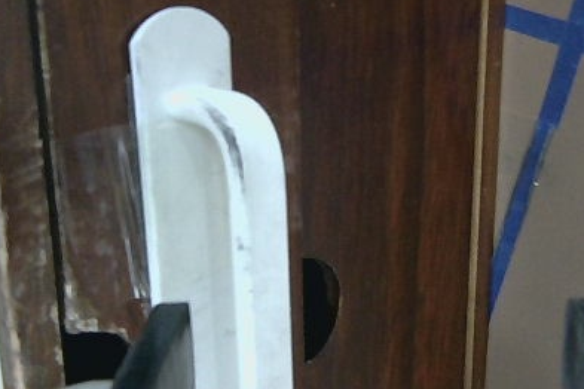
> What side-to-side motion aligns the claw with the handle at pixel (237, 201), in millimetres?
left 33 millimetres
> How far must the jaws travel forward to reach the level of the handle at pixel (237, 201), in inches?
0.3 inches
